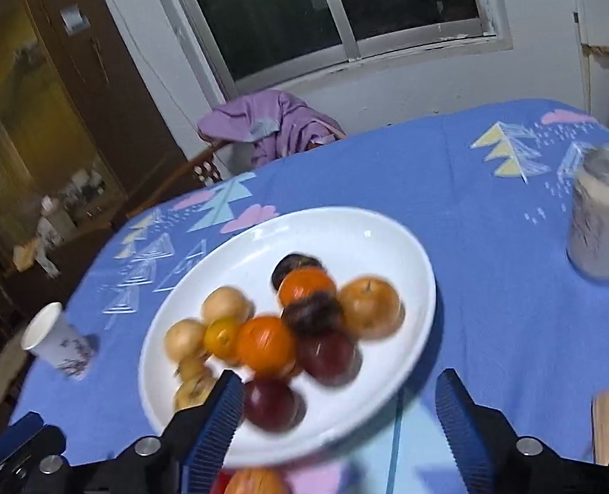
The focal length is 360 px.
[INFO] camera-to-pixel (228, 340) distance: 261 mm
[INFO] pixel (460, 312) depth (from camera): 245 mm
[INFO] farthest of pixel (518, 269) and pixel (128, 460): pixel (518, 269)
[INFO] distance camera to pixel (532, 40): 941 mm
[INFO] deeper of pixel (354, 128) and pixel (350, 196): pixel (354, 128)
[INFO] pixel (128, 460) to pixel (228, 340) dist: 197 mm
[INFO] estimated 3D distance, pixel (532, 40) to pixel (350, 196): 1144 mm
